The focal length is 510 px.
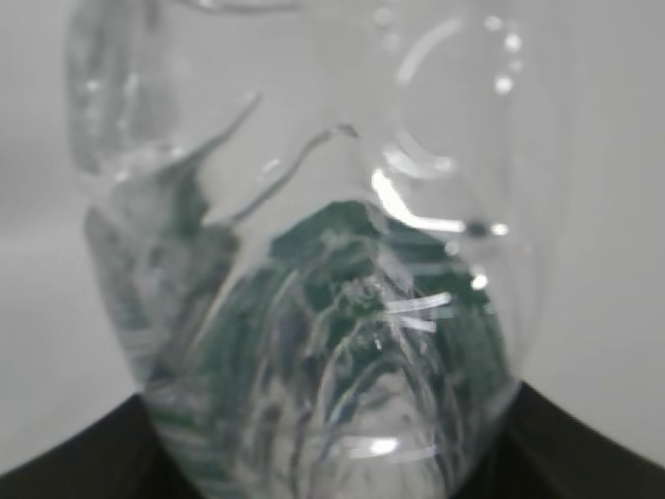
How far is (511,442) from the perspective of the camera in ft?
0.233

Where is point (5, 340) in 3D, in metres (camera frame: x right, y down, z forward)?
(-0.123, 0.041, 0.193)

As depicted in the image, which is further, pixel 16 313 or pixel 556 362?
pixel 556 362

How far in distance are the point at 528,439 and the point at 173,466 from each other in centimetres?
5.1

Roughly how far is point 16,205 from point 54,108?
0.049 metres

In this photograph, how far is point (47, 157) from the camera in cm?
22.1

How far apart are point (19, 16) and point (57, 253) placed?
101 millimetres

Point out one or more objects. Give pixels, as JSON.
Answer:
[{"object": "bottle", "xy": [322, 291]}]

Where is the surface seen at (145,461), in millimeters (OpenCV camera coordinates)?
(-25, 30, 67)

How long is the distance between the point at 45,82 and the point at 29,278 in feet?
0.282

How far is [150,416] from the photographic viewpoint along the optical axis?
0.079 meters

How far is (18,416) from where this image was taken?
193 mm

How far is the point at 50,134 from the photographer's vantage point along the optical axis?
224 mm

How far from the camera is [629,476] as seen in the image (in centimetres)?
6.2

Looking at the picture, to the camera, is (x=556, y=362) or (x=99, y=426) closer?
(x=99, y=426)

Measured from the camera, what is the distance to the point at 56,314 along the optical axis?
21.3 centimetres

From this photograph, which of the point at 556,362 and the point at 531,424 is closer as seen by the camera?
the point at 531,424

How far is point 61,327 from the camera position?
0.214m
